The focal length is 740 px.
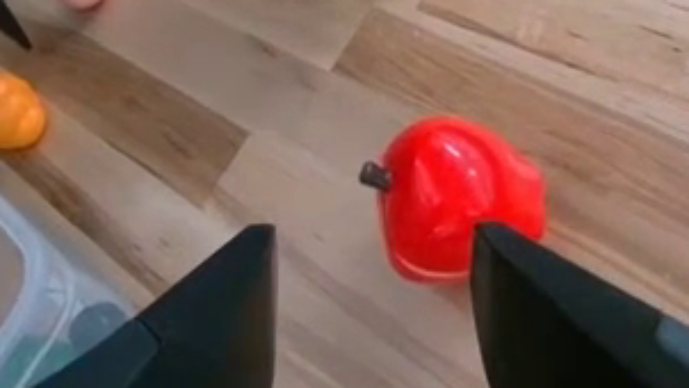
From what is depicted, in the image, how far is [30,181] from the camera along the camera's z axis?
41.0 cm

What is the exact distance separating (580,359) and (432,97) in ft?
0.841

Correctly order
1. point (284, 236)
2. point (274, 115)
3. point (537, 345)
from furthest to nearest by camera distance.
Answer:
point (274, 115), point (284, 236), point (537, 345)

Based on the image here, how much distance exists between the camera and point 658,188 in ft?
0.890

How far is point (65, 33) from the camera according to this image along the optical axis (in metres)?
0.446

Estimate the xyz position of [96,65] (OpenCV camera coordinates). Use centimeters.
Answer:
(-14.6, -7.6, 42.2)

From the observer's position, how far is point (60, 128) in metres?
0.415

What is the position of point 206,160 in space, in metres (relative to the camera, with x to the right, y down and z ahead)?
(-0.068, -0.017, 0.362)

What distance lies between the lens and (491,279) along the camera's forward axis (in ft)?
0.316

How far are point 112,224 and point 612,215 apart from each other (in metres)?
0.236

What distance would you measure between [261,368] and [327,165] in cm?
24.4

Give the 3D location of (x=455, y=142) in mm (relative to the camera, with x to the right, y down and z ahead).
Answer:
(37, -18, 254)

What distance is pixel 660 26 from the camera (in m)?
0.291

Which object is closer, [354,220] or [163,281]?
[354,220]

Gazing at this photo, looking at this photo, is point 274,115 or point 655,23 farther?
point 274,115

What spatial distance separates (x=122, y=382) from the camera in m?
0.063

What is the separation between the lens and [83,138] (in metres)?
0.405

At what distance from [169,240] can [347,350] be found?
4.27 inches

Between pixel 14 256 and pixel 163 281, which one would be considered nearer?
pixel 163 281

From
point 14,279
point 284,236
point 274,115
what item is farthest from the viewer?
point 14,279

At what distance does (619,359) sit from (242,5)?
351mm

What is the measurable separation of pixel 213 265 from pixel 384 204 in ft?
0.580

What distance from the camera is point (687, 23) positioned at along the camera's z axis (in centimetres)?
28.7
